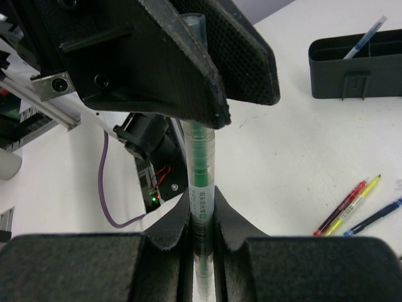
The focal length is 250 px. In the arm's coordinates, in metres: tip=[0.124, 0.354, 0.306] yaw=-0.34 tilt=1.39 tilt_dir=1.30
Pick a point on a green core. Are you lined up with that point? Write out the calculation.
Green core: at (202, 163)
Going straight down, the gripper lands at: (203, 184)
Gap right in the picture ≈ 0.023 m
Gap up in the picture ≈ -0.016 m (measured parallel to the ground, though from here the point appears above the landing spot)
Picture right, in the arm's axes = (cos(yaw), sin(yaw)) = (cos(-0.34), sin(-0.34)) = (0.943, -0.333)
Picture up, in the arm's axes = (-sin(yaw), cos(yaw)) = (0.333, 0.943)
Move = gap right × picture right + gap up × picture up = 0.023 × (0.943, -0.333) + (-0.016) × (0.333, 0.943) = (0.016, -0.023) m
Target = tip + move = (0.124, 0.354) + (0.016, -0.023) = (0.140, 0.331) m
Length of the move = √(0.016² + (-0.023)²) = 0.028 m
Lined up (within 0.02 m)? 0.028 ≥ 0.02, so no
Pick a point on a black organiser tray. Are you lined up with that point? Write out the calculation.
Black organiser tray: at (351, 71)
Going straight down, the gripper lands at: (203, 184)
Gap right in the picture ≈ 0.167 m
Gap up in the picture ≈ 0.248 m
Picture right, in the arm's axes = (cos(yaw), sin(yaw)) = (cos(-0.34), sin(-0.34)) = (0.943, -0.333)
Picture up, in the arm's axes = (-sin(yaw), cos(yaw)) = (0.333, 0.943)
Move = gap right × picture right + gap up × picture up = 0.167 × (0.943, -0.333) + 0.248 × (0.333, 0.943) = (0.240, 0.178) m
Target = tip + move = (0.124, 0.354) + (0.240, 0.178) = (0.364, 0.532) m
Length of the move = √(0.240² + 0.178²) = 0.299 m
Lined up (within 0.02 m)? 0.299 ≥ 0.02, so no
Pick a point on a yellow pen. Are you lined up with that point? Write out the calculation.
Yellow pen: at (368, 188)
Going straight down, the gripper lands at: (203, 184)
Gap right in the picture ≈ 0.152 m
Gap up in the picture ≈ 0.078 m
Picture right, in the arm's axes = (cos(yaw), sin(yaw)) = (cos(-0.34), sin(-0.34)) = (0.943, -0.333)
Picture up, in the arm's axes = (-sin(yaw), cos(yaw)) = (0.333, 0.943)
Move = gap right × picture right + gap up × picture up = 0.152 × (0.943, -0.333) + 0.078 × (0.333, 0.943) = (0.169, 0.023) m
Target = tip + move = (0.124, 0.354) + (0.169, 0.023) = (0.293, 0.377) m
Length of the move = √(0.169² + 0.023²) = 0.171 m
Lined up (within 0.02 m)? 0.171 ≥ 0.02, so no
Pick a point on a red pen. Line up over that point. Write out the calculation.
Red pen: at (342, 207)
Going straight down, the gripper lands at: (203, 184)
Gap right in the picture ≈ 0.110 m
Gap up in the picture ≈ 0.054 m (measured parallel to the ground, though from here the point appears below the landing spot)
Picture right, in the arm's axes = (cos(yaw), sin(yaw)) = (cos(-0.34), sin(-0.34)) = (0.943, -0.333)
Picture up, in the arm's axes = (-sin(yaw), cos(yaw)) = (0.333, 0.943)
Move = gap right × picture right + gap up × picture up = 0.110 × (0.943, -0.333) + 0.054 × (0.333, 0.943) = (0.122, 0.014) m
Target = tip + move = (0.124, 0.354) + (0.122, 0.014) = (0.246, 0.368) m
Length of the move = √(0.122² + 0.014²) = 0.123 m
Lined up before the move (within 0.02 m)? 0.123 ≥ 0.02, so no
